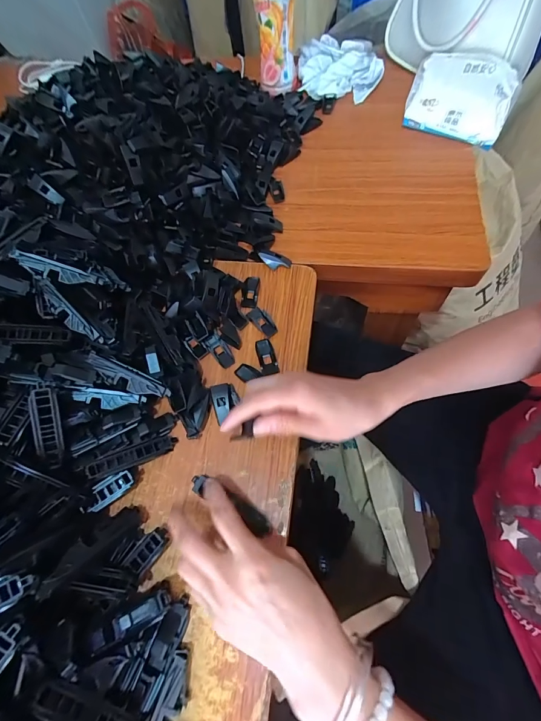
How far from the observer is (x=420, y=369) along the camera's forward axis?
316mm

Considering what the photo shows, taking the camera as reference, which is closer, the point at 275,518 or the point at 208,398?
the point at 275,518

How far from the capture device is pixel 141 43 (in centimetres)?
133.2

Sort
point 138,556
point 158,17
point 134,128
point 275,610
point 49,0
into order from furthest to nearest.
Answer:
point 158,17 > point 49,0 > point 134,128 > point 138,556 > point 275,610

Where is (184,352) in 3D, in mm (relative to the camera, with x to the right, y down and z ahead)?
(-91, -9, 364)

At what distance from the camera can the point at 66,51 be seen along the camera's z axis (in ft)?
4.187

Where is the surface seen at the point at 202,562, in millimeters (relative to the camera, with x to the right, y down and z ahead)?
(-48, 143, 242)

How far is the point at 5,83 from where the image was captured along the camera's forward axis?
2.728 feet

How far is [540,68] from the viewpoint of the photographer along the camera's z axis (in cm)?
67.2

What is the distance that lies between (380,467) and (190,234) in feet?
1.385

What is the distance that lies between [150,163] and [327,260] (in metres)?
0.236

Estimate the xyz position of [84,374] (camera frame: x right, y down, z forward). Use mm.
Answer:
(-168, 13, 308)

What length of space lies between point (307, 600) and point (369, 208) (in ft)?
1.440

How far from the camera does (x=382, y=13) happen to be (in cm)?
76.4

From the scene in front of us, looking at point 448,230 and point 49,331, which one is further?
point 448,230

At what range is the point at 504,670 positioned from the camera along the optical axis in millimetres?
354

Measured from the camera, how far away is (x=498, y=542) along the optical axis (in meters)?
0.281

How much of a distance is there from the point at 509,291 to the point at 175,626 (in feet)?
2.557

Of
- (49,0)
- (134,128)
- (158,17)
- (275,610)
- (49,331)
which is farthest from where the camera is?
(158,17)

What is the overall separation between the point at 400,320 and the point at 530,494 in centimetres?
33.3

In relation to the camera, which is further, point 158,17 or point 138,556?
point 158,17

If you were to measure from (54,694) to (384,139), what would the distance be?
0.698m

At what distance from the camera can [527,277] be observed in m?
1.103
